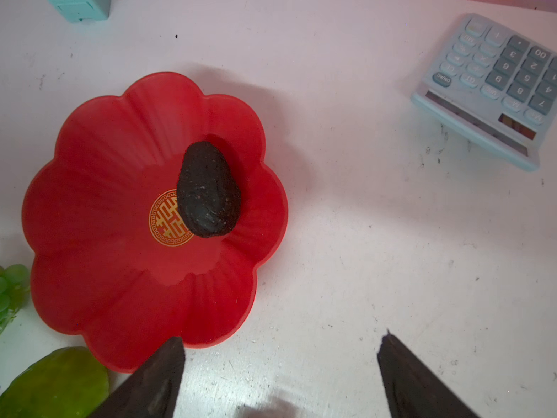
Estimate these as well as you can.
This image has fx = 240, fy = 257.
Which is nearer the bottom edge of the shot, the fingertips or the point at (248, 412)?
the point at (248, 412)

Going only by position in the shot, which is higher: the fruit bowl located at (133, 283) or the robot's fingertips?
the fruit bowl located at (133, 283)

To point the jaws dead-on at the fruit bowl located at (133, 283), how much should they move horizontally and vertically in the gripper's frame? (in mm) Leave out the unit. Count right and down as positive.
-163, 88

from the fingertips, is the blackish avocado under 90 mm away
no

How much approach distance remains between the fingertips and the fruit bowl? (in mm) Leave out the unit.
132

